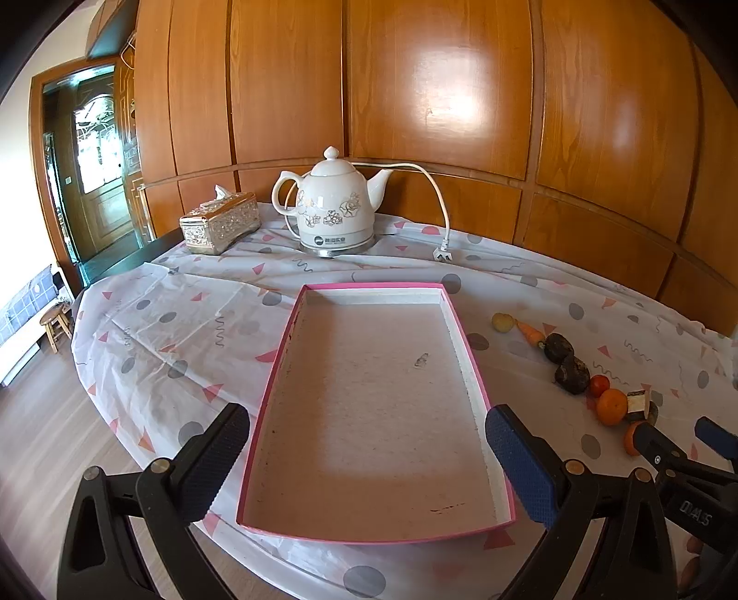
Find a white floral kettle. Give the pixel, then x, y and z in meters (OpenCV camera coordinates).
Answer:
(335,206), at (-0.055, -0.199, 0.461)

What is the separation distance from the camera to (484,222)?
519mm

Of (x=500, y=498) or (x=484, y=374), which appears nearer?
(x=500, y=498)

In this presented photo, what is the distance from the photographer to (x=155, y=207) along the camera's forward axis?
3.278ft

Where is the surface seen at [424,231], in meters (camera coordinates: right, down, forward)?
(0.117, -0.185, 0.552)

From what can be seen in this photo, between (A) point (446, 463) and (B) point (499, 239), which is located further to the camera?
(B) point (499, 239)

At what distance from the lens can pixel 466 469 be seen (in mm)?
200

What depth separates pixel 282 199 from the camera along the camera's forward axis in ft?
2.261

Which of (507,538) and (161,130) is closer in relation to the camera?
(507,538)

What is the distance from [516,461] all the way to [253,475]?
0.184m

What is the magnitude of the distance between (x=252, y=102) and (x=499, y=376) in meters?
0.828

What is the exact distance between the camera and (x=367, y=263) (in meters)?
0.473

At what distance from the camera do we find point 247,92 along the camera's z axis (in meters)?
0.526

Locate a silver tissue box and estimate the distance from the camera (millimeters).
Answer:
[219,224], 540 millimeters

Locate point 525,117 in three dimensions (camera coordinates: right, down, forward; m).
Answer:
(0.288, -0.371, 0.356)

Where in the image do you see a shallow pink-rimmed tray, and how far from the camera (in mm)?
[455, 319], 313 mm

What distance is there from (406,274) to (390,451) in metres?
0.269

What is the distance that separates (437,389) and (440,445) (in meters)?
0.062

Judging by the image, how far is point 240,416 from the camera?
0.096m

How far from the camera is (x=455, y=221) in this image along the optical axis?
0.547 metres
